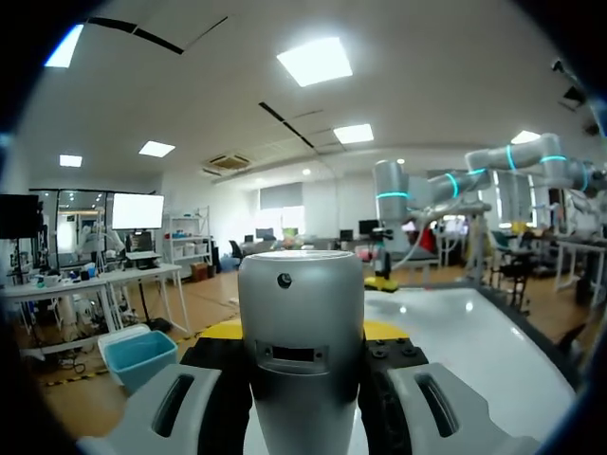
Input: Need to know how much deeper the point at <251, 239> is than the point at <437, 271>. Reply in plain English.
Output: Relative to the camera, the point at <251, 239> is deeper than the point at <437, 271> by 7.9 feet.
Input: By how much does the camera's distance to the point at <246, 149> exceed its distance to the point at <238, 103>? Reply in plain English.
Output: Along the depth axis, the point at <246, 149> lies beyond the point at <238, 103> by 4.8 feet.
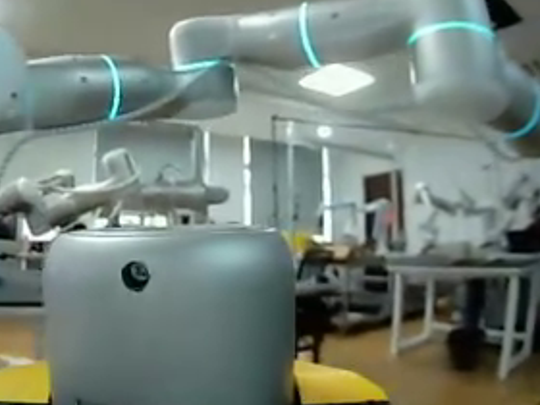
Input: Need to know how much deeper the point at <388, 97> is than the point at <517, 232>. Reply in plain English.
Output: Relative to the camera, the point at <388, 97> is deeper than the point at <517, 232> by 5.7 feet.
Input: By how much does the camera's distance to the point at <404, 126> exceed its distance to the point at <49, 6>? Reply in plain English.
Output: Along the depth axis, the point at <404, 126> lies beyond the point at <49, 6> by 9.7 feet.
